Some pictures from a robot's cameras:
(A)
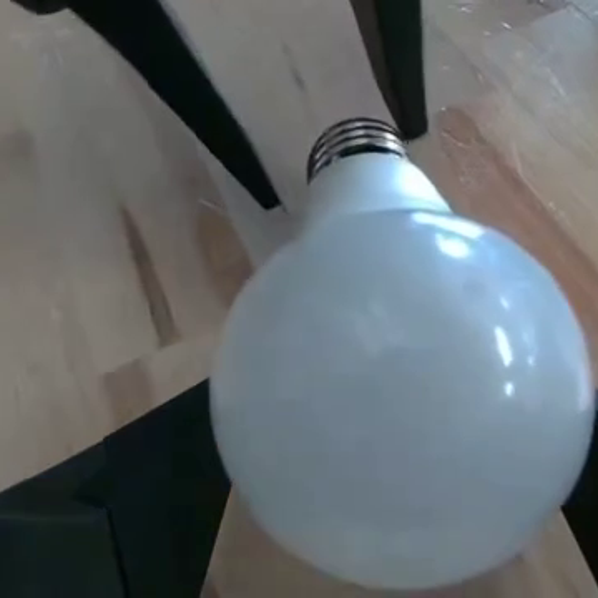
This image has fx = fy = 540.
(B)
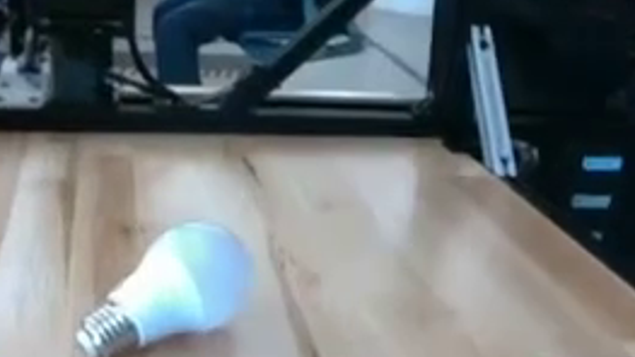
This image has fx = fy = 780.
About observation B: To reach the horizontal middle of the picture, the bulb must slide right.
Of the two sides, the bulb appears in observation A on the right.
